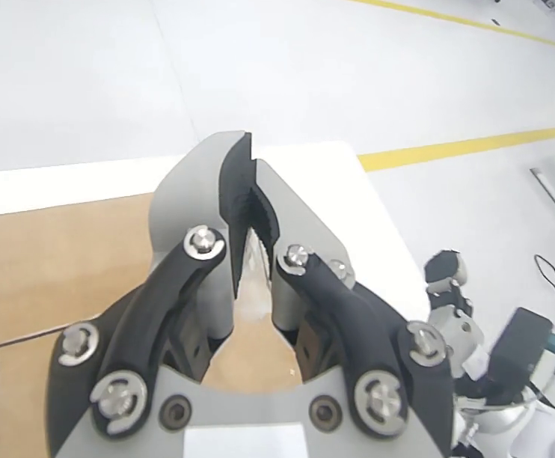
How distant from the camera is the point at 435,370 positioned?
0.080 m

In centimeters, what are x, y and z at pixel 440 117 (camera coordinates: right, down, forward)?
(112.4, -75.7, 239.2)

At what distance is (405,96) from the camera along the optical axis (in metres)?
2.300

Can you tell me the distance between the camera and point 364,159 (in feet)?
6.077

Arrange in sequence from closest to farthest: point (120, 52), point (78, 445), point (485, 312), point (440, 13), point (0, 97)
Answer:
point (78, 445) → point (0, 97) → point (120, 52) → point (485, 312) → point (440, 13)

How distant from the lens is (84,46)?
52.89 inches

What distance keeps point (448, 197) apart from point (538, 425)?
1802mm

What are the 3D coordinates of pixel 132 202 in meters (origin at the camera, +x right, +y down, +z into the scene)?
(-0.157, -0.028, 0.382)

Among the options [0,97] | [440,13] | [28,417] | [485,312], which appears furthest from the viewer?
[440,13]

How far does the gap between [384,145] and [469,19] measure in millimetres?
2973

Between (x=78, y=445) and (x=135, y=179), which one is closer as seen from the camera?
(x=78, y=445)

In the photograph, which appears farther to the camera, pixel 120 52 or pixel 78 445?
pixel 120 52

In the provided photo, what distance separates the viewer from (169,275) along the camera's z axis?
0.091 meters

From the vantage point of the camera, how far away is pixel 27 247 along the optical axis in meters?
0.319

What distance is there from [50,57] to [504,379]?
1.629 meters

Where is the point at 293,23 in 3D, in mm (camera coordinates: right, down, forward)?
(108, -1295, 2096)

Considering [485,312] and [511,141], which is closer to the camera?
[485,312]

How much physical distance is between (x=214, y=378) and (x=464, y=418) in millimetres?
270

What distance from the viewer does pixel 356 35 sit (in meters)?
2.386

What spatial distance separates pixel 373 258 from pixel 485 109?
2699 millimetres

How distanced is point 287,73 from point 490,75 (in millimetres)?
2405

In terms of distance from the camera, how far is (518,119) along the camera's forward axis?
297.1cm

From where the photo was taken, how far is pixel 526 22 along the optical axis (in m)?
4.810
